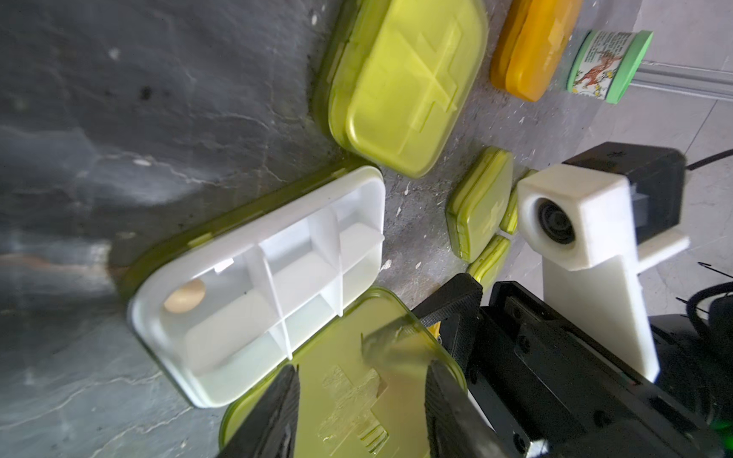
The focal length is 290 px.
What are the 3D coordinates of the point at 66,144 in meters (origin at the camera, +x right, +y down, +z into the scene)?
(-0.062, -0.016, 0.057)

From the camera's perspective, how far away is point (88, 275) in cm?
7.0

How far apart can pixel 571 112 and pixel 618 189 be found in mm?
433

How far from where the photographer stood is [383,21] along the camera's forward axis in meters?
0.079

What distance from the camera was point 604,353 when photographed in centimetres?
12.2

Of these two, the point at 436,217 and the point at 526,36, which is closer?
the point at 526,36

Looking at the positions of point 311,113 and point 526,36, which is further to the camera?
point 526,36

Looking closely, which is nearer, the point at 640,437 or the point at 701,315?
the point at 640,437

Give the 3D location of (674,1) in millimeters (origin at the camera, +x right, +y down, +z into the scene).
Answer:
(524, -362, 481)

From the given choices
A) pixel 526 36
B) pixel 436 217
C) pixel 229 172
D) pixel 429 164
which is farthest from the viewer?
pixel 436 217

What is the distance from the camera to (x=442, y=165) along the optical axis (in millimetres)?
186

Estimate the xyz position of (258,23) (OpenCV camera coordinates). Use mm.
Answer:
(-28, -50, 73)

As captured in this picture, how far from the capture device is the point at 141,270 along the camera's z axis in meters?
0.077

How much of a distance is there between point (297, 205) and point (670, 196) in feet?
0.401

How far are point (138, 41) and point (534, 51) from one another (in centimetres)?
19.4

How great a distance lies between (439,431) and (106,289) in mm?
98

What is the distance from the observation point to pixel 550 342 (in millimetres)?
133

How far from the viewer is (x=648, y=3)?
0.498m

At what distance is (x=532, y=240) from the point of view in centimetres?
12.3

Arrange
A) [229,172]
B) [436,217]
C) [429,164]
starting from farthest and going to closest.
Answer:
[436,217]
[429,164]
[229,172]

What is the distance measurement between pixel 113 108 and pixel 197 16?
0.027 meters

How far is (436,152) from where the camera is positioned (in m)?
0.130

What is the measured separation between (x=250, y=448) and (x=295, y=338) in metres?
0.048
